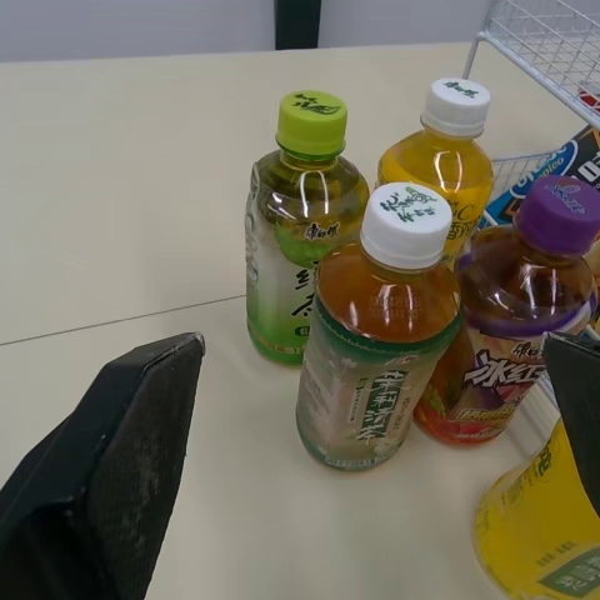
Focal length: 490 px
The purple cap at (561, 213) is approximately 2.8 centimeters in width.
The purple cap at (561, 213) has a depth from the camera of 17.5 centimeters.
